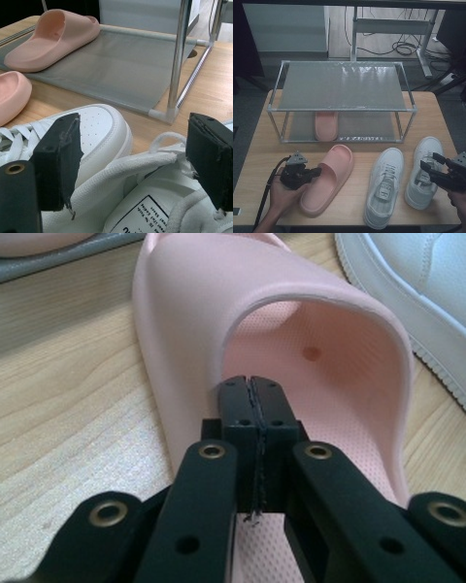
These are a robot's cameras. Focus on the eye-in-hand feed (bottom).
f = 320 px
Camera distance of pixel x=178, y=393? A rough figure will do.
around 5 in
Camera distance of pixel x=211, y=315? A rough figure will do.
around 4 in
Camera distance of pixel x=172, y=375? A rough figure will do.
around 5 in
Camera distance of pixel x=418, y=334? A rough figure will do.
around 9 in
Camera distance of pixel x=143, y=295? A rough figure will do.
around 7 in
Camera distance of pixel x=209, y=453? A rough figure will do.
around 3 in
